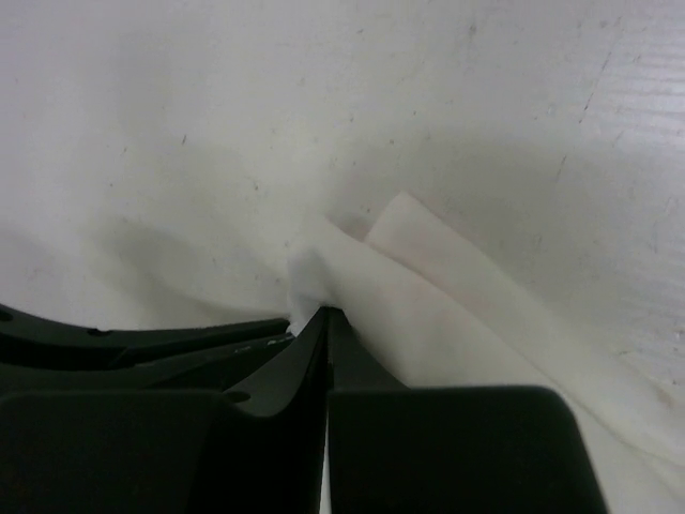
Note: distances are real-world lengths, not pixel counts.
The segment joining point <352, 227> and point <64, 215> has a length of 24.6 centimetres.
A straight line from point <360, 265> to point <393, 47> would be 7.8 centimetres long.
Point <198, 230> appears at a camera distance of 22.1 centimetres.
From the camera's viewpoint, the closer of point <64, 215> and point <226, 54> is point <226, 54>.
